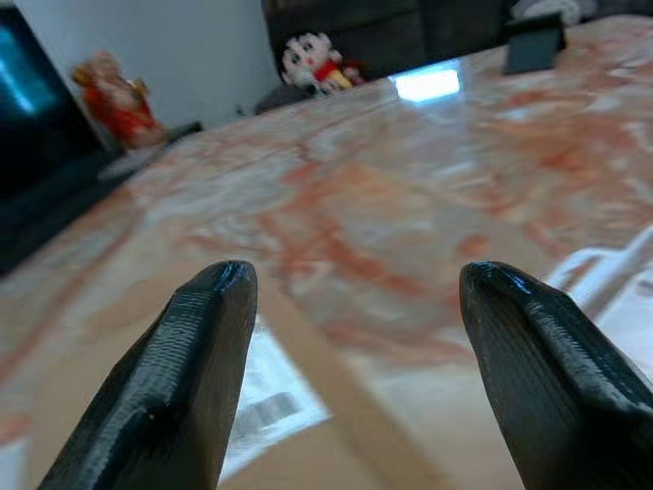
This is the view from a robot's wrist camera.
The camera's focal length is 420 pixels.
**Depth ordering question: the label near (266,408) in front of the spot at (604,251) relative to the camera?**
Yes.

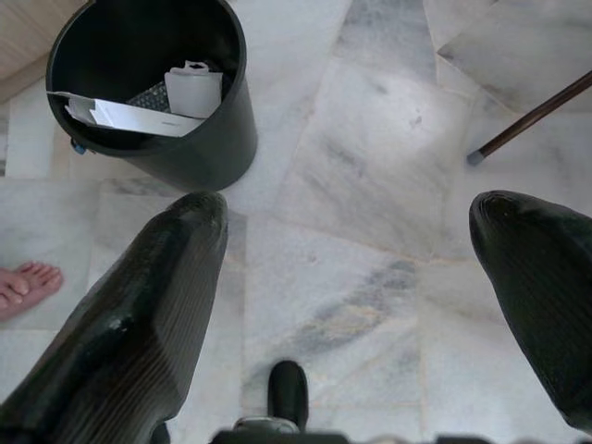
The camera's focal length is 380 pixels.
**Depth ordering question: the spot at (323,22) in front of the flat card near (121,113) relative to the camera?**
No.

